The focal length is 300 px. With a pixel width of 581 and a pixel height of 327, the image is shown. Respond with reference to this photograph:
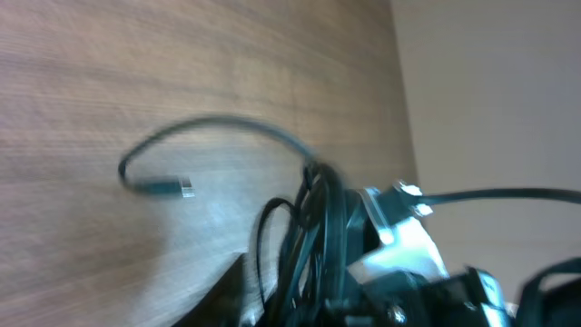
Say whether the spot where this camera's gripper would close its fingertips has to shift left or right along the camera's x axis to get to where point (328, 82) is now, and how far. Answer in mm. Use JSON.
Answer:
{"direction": "right", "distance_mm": 59}

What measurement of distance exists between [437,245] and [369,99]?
1.365ft

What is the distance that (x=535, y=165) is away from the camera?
1.976 feet

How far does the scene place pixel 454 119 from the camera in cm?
69.1

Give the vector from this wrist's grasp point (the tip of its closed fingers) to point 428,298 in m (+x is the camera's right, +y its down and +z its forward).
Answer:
(0.069, 0.032, 0.049)

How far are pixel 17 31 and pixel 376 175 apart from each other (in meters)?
0.507

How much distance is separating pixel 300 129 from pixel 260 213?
0.433 ft

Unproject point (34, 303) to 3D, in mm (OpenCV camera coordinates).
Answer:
(-149, 81, 169)

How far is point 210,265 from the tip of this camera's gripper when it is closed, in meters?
0.188

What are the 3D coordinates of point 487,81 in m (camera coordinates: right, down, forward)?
(0.437, -0.186, 0.651)

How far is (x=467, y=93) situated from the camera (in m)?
0.674

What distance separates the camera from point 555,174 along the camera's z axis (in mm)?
583

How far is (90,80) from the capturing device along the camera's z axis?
206 millimetres

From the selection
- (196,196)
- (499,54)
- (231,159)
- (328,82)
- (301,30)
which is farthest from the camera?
(499,54)

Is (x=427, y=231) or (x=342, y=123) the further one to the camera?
(x=427, y=231)

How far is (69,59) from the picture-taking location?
0.197 metres

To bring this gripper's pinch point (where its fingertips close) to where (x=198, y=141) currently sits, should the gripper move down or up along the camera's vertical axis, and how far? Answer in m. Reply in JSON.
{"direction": "up", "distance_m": 0.055}

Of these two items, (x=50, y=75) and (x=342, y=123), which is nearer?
(x=50, y=75)

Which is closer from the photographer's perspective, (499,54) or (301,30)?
(301,30)

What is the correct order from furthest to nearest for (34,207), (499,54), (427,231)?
(427,231) → (499,54) → (34,207)

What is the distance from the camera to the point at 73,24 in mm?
202

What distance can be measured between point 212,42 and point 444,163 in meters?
0.619

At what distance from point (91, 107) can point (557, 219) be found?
2.597 feet

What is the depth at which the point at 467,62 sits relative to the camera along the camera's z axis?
2.215ft

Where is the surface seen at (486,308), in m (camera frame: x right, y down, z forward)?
(0.086, 0.064, 0.129)

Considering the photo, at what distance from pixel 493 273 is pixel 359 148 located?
1.494ft

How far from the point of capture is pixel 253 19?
346mm
